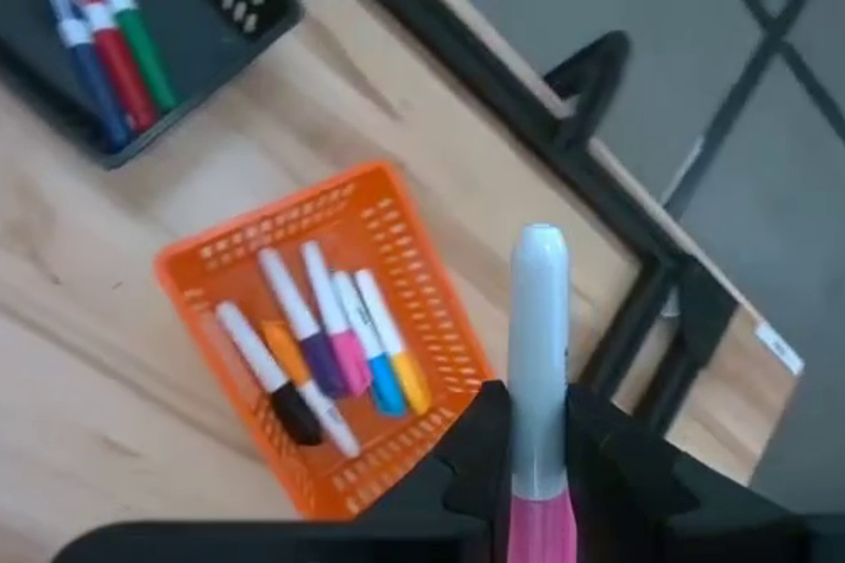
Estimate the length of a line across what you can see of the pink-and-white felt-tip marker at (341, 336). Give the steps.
Actual size ≈ 8.4 cm
Edge pixels: (307, 242), (362, 391)
Apparent size = √((362 − 307)² + (391 − 242)²) = 159 px
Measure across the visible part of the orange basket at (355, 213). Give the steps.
Actual size ≈ 11.3 cm
Edge pixels: (230, 399), (445, 273)
Apparent size = √((445 − 230)² + (399 − 273)²) = 249 px
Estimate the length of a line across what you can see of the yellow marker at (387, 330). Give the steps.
Actual size ≈ 8.6 cm
Edge pixels: (361, 272), (425, 410)
Apparent size = √((425 − 361)² + (410 − 272)²) = 152 px
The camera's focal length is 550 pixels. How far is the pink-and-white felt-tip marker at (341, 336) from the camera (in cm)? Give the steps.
Depth = focal length × actual size ÷ apparent size = 550 × 8.4 ÷ 159 = 29.1 cm
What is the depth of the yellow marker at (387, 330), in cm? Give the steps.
Depth = focal length × actual size ÷ apparent size = 550 × 8.6 ÷ 152 = 31.1 cm
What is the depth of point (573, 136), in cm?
33.8
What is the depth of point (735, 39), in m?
1.649
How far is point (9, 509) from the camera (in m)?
0.245
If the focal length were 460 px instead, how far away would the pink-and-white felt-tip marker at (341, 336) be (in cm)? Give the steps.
Depth = focal length × actual size ÷ apparent size = 460 × 8.4 ÷ 159 = 24.3 cm
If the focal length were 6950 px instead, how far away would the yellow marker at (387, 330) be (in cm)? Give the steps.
Depth = focal length × actual size ÷ apparent size = 6950 × 8.6 ÷ 152 = 393.2 cm
